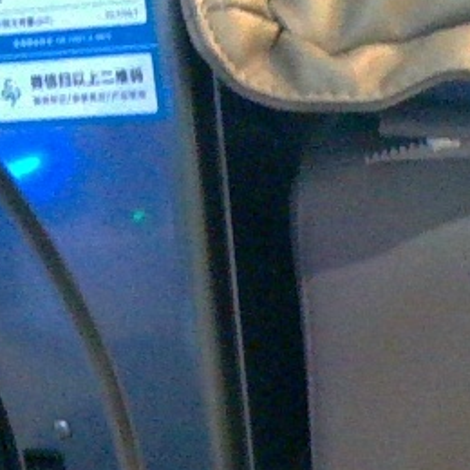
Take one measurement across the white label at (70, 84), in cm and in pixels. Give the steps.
Actual size ≈ 2.0 cm
Endpoints: (69, 59), (73, 119)
Size in the image = sqrt((73 - 69)^2 + (119 - 59)^2) = 60 px
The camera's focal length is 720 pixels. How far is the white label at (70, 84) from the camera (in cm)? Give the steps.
Distance = focal length * actual size / size in the image = 720 * 2.0 / 60 = 24.0 cm
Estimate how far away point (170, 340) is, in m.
0.287
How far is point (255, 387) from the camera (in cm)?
31.2
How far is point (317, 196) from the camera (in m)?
0.280
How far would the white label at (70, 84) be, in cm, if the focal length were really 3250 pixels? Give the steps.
Distance = focal length * actual size / size in the image = 3250 * 2.0 / 60 = 108.3 cm
